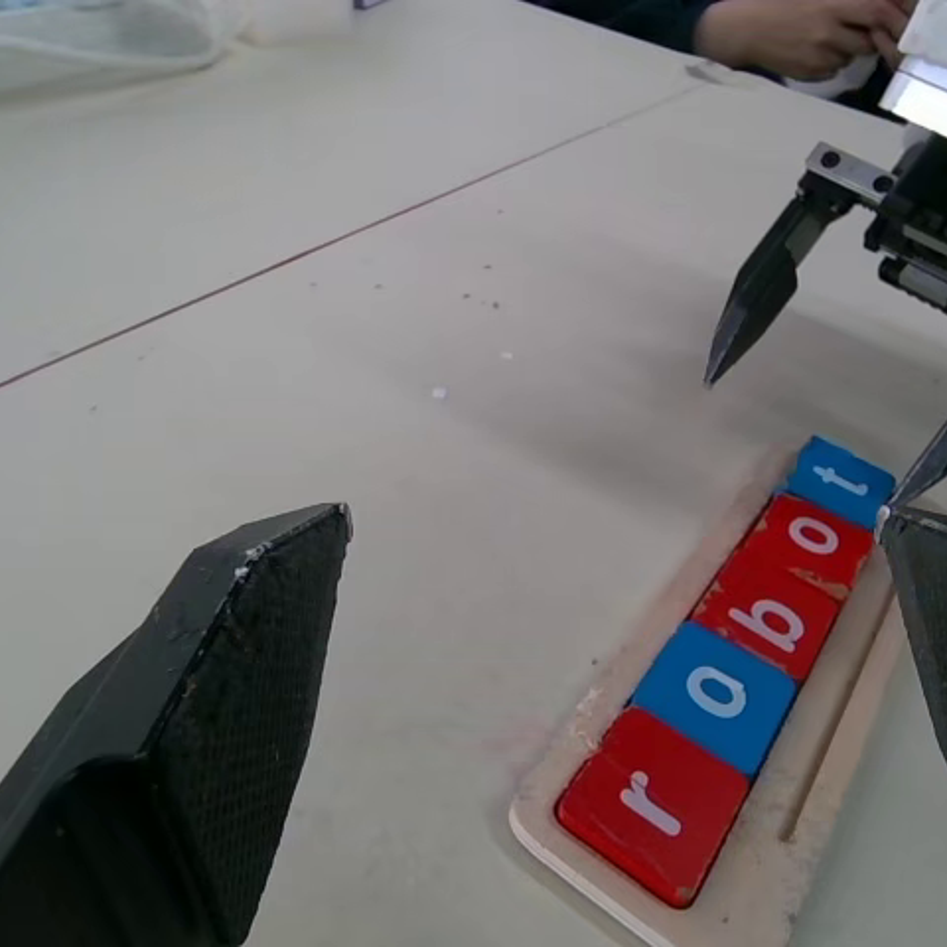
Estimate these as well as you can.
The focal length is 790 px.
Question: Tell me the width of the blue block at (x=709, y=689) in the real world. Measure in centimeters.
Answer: 3.1cm

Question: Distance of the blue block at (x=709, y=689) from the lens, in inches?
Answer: 7.2in

